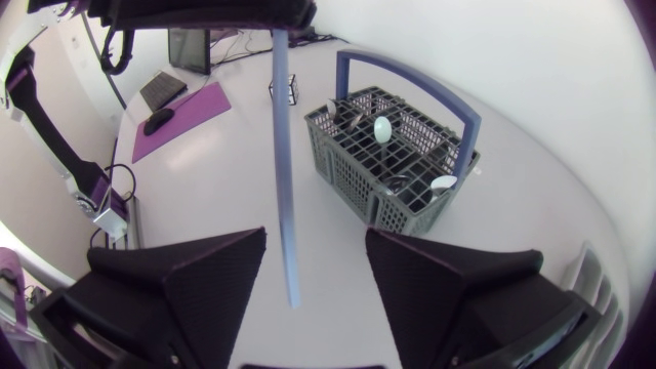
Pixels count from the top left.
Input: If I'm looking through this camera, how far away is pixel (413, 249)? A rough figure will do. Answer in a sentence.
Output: Along the camera's viewing axis, pixel (413, 249) is 0.07 m out.
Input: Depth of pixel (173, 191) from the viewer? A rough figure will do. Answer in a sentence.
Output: The distance between the lens and pixel (173, 191) is 0.43 m.
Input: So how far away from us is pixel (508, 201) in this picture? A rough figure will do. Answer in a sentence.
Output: The distance between the lens and pixel (508, 201) is 0.33 m.
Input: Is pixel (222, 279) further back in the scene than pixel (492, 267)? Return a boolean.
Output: true
